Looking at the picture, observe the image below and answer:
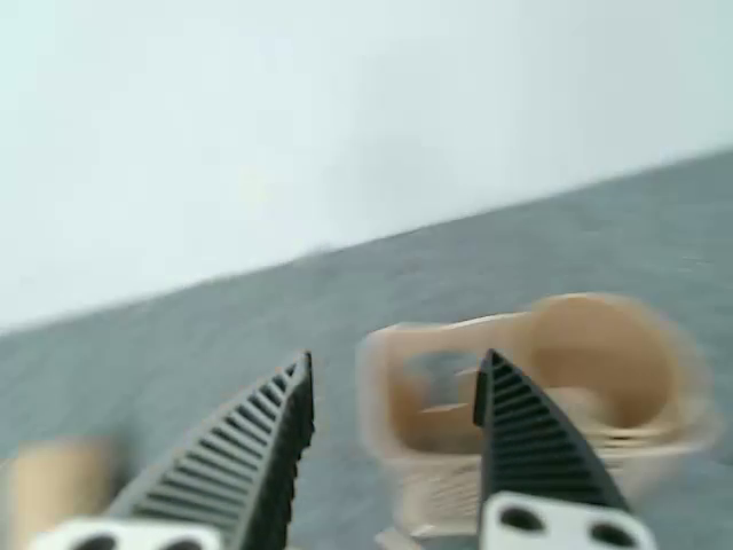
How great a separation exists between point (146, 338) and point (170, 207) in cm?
13.3

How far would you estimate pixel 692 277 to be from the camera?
457 mm

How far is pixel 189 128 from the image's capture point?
18.31 inches

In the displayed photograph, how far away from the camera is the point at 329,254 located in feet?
1.731

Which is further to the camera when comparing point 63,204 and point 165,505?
point 63,204

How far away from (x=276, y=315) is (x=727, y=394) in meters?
0.375

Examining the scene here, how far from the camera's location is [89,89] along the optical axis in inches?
16.62

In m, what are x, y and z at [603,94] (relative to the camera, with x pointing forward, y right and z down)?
(0.524, 0.241, -0.184)

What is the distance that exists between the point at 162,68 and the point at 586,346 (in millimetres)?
379

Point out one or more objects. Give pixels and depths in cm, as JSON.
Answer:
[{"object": "plain pale wall", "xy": [344, 115], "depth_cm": 48.6}]

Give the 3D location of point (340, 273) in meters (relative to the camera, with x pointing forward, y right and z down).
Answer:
(0.511, -0.024, -0.004)

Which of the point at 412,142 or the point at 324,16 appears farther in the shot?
the point at 412,142

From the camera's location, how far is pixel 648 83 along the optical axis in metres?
0.526

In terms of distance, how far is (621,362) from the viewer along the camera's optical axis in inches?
11.13

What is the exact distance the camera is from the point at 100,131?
45.0 centimetres

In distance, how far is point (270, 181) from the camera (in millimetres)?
525

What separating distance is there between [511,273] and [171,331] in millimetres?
329
